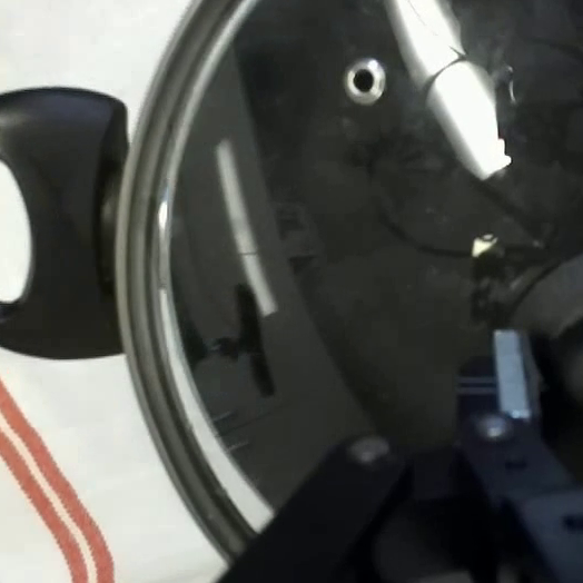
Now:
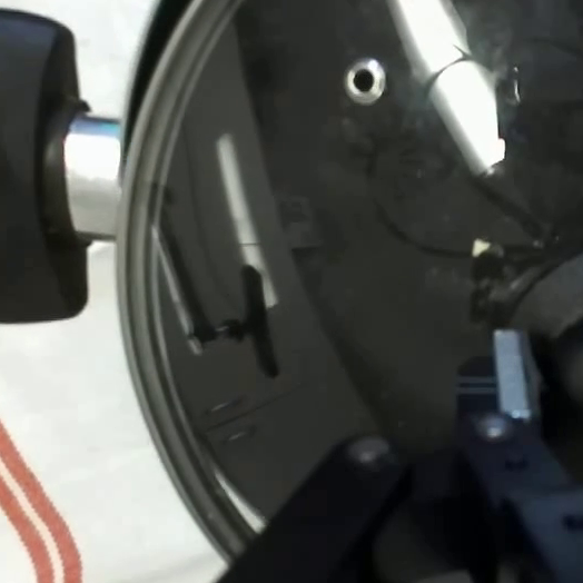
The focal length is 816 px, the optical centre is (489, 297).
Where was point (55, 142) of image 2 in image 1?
[110, 202]
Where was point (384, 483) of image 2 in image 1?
on the gripper
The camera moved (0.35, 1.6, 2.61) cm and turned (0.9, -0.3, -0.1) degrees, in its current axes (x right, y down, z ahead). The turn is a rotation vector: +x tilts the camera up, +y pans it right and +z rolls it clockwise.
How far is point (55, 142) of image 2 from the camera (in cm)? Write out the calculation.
Match in image 1: (110, 202)
Lens distortion: small
Corrected for the turn = (110, 202) rotated by (-0.9, 0.3, 0.1) degrees = (116, 215)
Shift in y = 215 - 142 = 73 px
Pixels from centre = 215 - 297 = -82 px
Depth = (focal length × move down - pixels from centre × move ahead) / shift = (816 × 1.6 - (-82) × 2.61) / 73 = (1305.6 - (-214.02)) / 73 = 1519.62 / 73 = 20.8 cm
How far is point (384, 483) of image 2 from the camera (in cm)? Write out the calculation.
Match in image 1: it moves with the camera, so can't triangulate
Depth by eye ≈ 11.1 cm
